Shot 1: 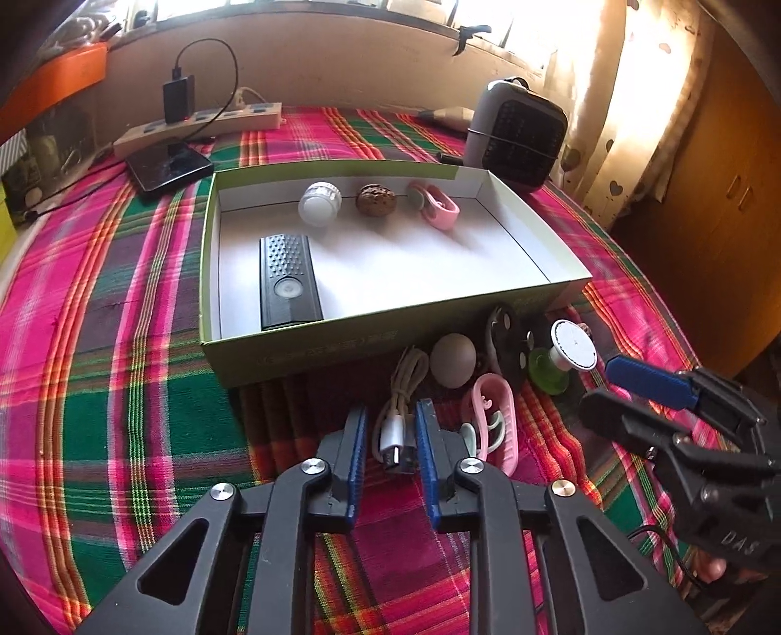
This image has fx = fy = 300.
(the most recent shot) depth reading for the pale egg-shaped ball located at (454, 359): 0.133 m
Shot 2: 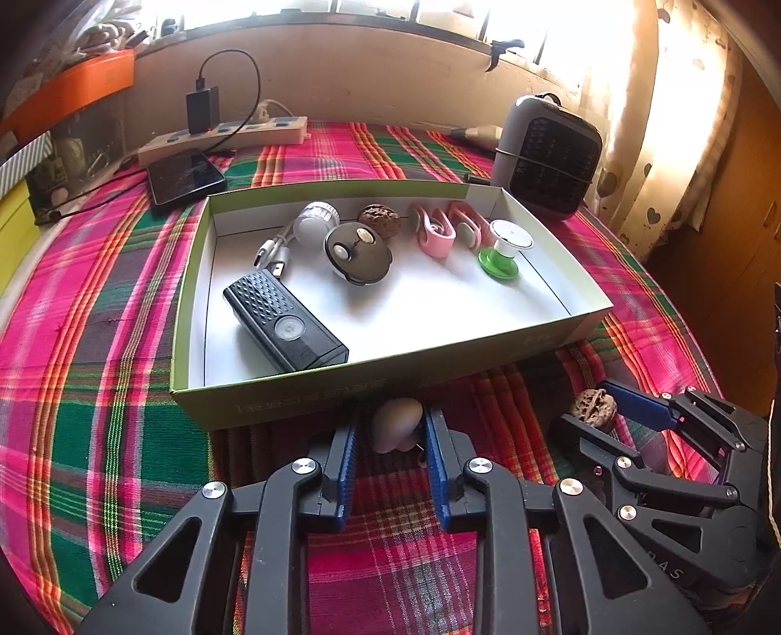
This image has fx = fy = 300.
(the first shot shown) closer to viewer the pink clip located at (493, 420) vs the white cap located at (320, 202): the pink clip
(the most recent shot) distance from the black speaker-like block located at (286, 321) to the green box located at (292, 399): 0.034 m
